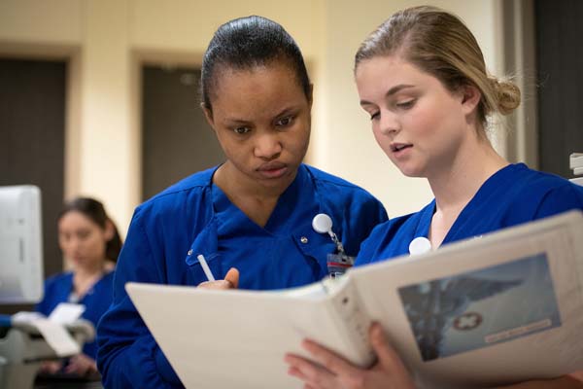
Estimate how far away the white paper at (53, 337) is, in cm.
285.7
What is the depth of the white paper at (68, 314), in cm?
381.8
